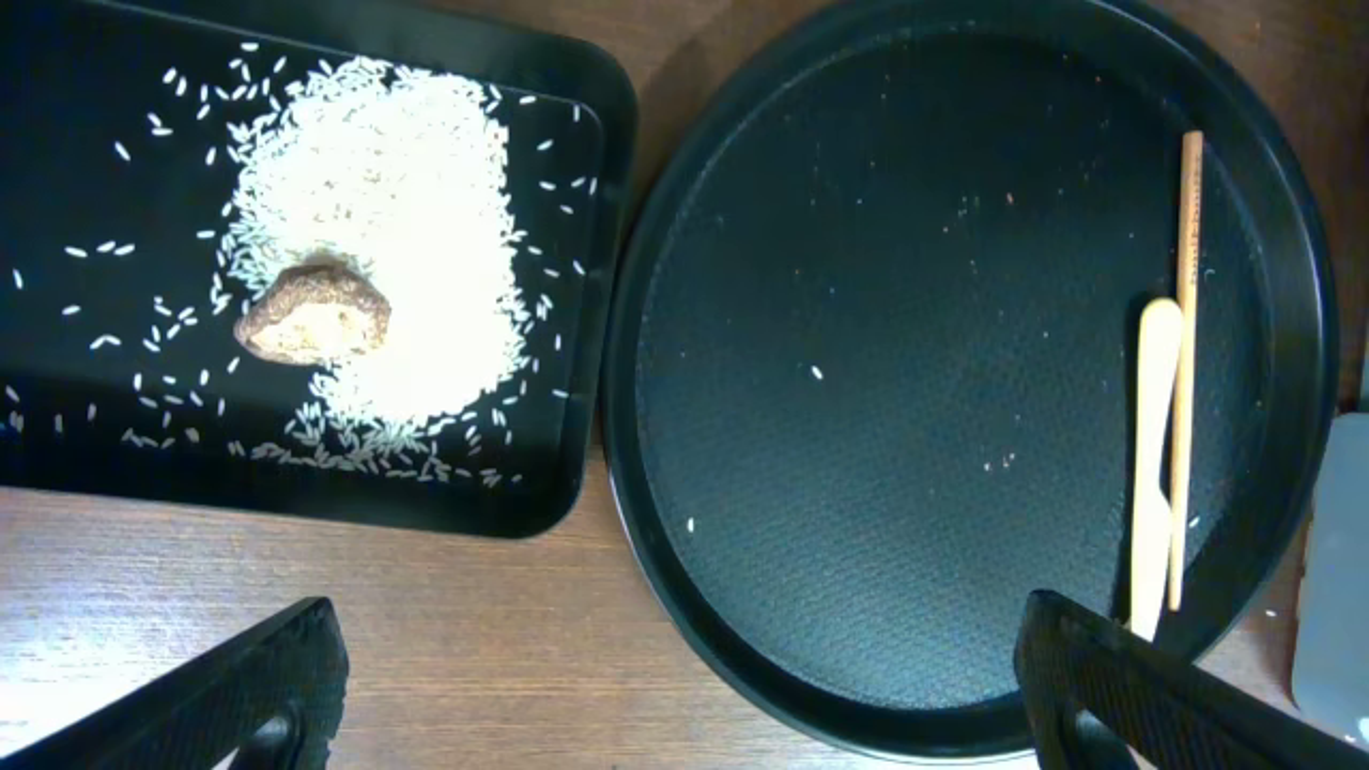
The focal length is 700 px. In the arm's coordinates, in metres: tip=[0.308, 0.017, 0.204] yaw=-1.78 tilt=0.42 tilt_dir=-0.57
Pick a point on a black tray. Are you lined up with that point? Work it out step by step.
Black tray: pixel (88, 56)
Going straight down, the gripper lands at: (610, 435)
Offset right in the picture ≈ -0.196 m
Offset up in the picture ≈ 0.144 m
Picture right, in the arm's axes = (cos(yaw), sin(yaw)) = (cos(-1.78), sin(-1.78)) = (-0.208, -0.978)
Picture up, in the arm's axes = (-sin(yaw), cos(yaw)) = (0.978, -0.208)
Move = offset right * picture right + offset up * picture up = -0.196 * (-0.208, -0.978) + 0.144 * (0.978, -0.208) = (0.182, 0.162) m
New position = tip + move = (0.308, 0.017) + (0.182, 0.162) = (0.490, 0.179) m
Length of the move = sqrt(0.182^2 + 0.162^2) = 0.244 m
Lined up (within 0.02 m)? 0.244 >= 0.02, so no
